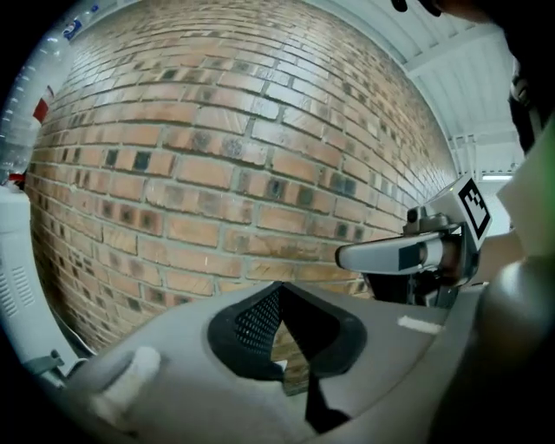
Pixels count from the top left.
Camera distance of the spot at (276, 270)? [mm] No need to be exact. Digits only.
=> 292
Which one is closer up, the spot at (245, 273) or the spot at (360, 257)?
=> spot at (360, 257)
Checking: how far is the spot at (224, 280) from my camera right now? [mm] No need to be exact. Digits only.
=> 260
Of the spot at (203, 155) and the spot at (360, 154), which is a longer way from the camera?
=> spot at (360, 154)
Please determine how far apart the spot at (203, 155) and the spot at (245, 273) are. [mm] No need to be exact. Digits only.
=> 263
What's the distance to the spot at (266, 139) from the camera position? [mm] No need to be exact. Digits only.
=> 255
